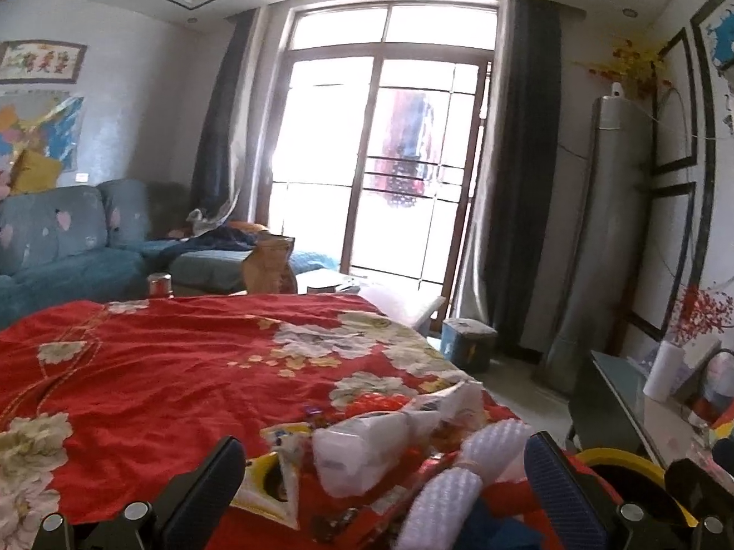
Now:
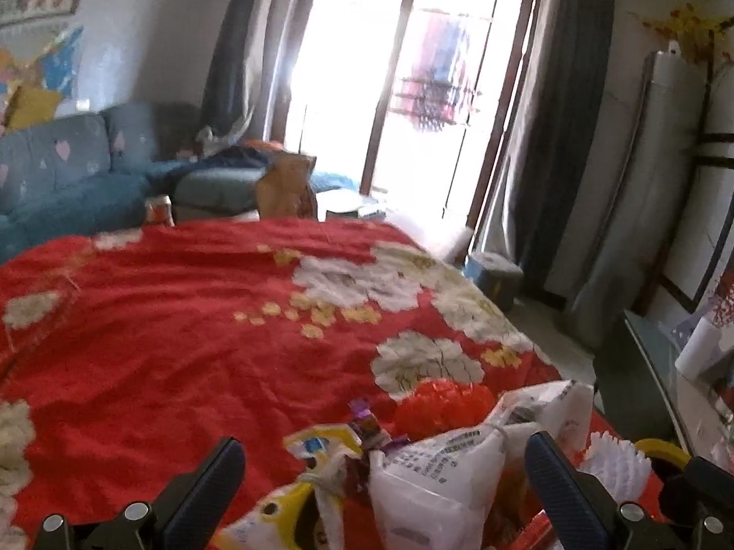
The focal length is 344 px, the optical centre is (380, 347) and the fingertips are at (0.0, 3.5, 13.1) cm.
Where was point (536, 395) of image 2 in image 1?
[439, 394]
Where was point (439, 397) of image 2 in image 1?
[369, 401]
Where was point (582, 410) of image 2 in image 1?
[475, 400]
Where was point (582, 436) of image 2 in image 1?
[479, 419]
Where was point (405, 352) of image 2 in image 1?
[356, 385]
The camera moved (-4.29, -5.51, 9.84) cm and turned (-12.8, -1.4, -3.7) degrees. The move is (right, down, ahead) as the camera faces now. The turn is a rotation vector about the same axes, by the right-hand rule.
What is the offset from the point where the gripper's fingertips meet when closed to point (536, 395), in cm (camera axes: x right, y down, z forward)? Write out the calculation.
In image 1: (439, 394)
Lens distortion: too large to triangulate
Depth ≈ 21.0 cm
Right of the camera ≈ 10.4 cm
Down from the camera ≈ 3.2 cm
Offset = (right, down, depth) - fingertips = (10.4, 3.2, 21.0) - (0.0, 3.5, 13.1) = (10.4, -0.3, 7.9) cm
Between the fingers? no
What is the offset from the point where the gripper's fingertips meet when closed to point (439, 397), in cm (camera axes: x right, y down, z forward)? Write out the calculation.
In image 1: (369, 401)
Lens distortion: small
Without the rotation = (369, 401) rotated by (12.8, 1.4, 3.7) degrees = (377, 323)
Shift in y = 323 - 397 = -74 px
Pixels from centre = 323 - 347 = -24 px
Depth = (focal length · move down - pixels from centre · move ahead) / shift = (344 · (-5.51) - (-24) · 9.84) / (-74) = (-1895.44 - (-236.16)) / (-74) = -1659.28 / (-74) = 22.4 cm
Right of the camera = (x - centre x) · depth / focal length = (439 - 380) · 22.4 / 344 = 3.8 cm
Down from the camera = (y - centre y) · depth / focal length = (397 - 347) · 22.4 / 344 = 3.3 cm
Offset = (right, down, depth) - fingertips = (3.8, 3.3, 22.4) - (0.0, 3.5, 13.1) = (3.8, -0.2, 9.3) cm
Between the fingers? no
